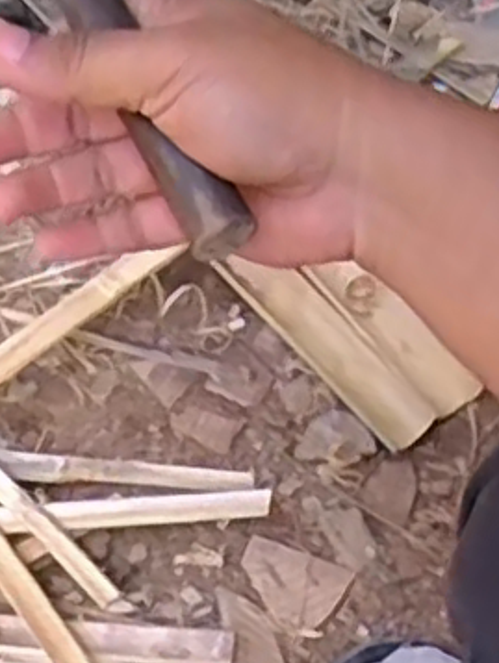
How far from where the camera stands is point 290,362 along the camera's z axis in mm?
904

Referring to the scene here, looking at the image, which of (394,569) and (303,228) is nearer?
(303,228)

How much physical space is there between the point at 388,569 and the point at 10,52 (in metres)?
0.58

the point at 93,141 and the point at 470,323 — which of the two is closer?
the point at 470,323

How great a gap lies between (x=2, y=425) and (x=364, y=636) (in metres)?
0.36

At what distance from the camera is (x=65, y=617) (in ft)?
2.55

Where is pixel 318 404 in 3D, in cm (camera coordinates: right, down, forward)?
(5.8, 6.2, 88.5)

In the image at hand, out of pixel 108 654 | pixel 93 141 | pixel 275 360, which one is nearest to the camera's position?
pixel 93 141

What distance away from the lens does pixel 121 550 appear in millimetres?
840

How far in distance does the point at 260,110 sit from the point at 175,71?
28 millimetres

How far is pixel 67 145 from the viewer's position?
14.75 inches

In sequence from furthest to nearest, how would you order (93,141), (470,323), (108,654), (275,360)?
1. (275,360)
2. (108,654)
3. (93,141)
4. (470,323)

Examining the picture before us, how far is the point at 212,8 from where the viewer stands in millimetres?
330

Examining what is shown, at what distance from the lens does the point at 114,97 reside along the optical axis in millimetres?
324

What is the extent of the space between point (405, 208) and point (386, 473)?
549 mm

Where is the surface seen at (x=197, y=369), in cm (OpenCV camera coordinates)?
(-4.4, 3.3, 90.9)

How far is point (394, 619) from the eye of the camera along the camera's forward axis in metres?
0.79

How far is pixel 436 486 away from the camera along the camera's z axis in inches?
33.41

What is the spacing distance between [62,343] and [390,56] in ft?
1.36

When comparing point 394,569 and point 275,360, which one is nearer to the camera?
point 394,569

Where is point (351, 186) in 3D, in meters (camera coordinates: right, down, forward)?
(0.031, -0.044, 0.322)

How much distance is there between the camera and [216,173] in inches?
12.87
